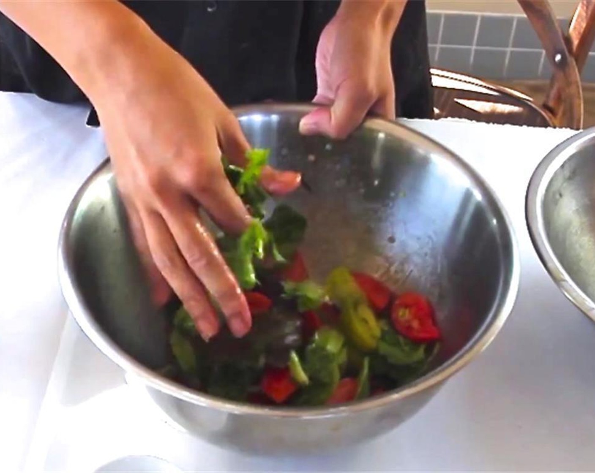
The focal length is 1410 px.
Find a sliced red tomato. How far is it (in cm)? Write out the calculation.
Location: (415, 318)
Edge pixels: (399, 296), (432, 341)
Size in the image = sqrt((432 - 399)**2 + (341 - 296)**2) = 56 px
Physical size ~ 3.6 cm
Depth = focal length * physical size / size in the image = 1410 * 3.6 / 56 = 90.6 cm
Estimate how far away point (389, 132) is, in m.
0.977
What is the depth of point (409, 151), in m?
0.971
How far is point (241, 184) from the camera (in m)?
0.854
